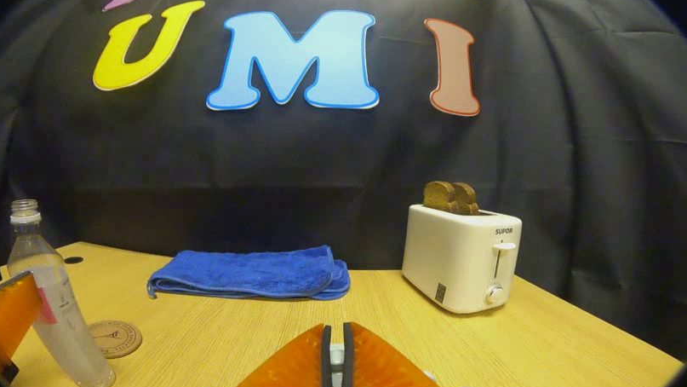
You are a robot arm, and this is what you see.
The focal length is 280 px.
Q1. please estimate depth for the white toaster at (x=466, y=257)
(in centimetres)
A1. About 33.7 centimetres

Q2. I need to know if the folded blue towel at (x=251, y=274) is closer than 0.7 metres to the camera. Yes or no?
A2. Yes

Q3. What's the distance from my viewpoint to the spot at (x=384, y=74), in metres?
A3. About 0.542 metres

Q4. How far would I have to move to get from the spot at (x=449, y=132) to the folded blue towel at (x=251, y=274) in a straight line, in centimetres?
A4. About 52.5 centimetres

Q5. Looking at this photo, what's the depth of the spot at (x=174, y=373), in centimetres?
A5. About 17.7 centimetres

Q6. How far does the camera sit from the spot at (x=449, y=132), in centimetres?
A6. About 57.2 centimetres

